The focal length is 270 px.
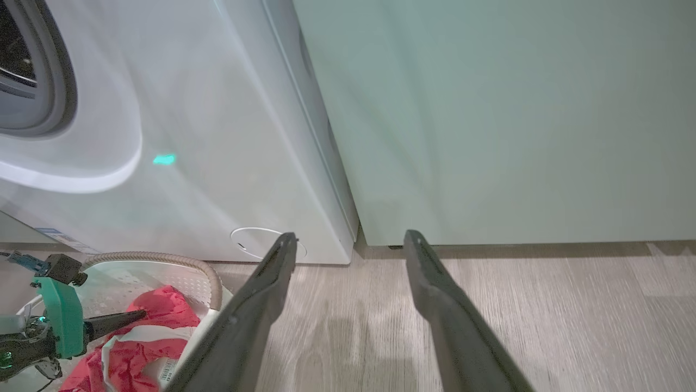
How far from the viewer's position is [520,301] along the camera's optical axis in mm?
362

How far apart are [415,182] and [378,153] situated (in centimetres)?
5.1

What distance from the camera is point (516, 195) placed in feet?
0.82

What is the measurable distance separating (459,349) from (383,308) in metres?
0.36

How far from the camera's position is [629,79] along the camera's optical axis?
152 millimetres

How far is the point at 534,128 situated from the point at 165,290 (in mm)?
492

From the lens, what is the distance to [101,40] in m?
0.17

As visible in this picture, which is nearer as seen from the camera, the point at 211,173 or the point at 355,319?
the point at 211,173

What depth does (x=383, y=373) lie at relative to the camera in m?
0.34

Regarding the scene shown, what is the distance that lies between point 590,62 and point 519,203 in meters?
0.14

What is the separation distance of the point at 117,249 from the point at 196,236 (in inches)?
9.72

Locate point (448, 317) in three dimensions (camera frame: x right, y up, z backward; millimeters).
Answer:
(25, -30, -66)

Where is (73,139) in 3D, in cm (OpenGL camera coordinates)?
(-30.6, 6.8, -27.9)

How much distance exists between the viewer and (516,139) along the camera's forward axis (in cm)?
19.9

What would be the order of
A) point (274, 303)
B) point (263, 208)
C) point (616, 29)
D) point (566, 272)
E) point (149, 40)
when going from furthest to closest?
point (566, 272) > point (263, 208) > point (149, 40) > point (616, 29) > point (274, 303)

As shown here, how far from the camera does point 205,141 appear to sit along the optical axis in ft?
0.76

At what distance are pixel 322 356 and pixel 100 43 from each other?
41.3cm

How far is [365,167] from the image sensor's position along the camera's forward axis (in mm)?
241

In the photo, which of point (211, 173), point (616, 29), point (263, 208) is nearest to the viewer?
point (616, 29)

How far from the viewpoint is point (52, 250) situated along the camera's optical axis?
2.158ft

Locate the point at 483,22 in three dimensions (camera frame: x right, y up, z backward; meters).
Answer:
(0.073, 0.096, -0.138)

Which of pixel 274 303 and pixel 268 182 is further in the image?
pixel 268 182
